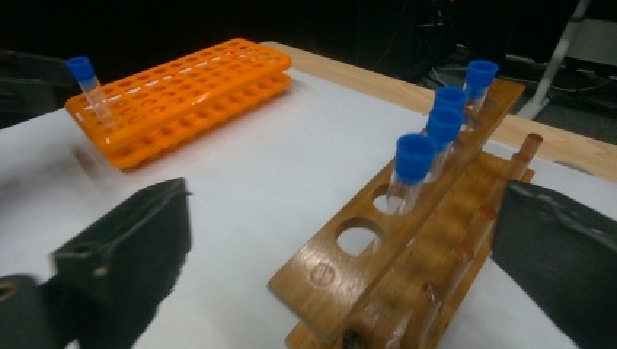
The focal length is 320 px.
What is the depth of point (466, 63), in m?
1.838
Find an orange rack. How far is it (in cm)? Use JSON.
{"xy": [172, 101], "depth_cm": 34.0}
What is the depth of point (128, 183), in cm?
31.4
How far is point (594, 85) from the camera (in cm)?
151.1
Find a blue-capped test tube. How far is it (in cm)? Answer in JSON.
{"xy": [416, 149], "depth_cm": 13.7}
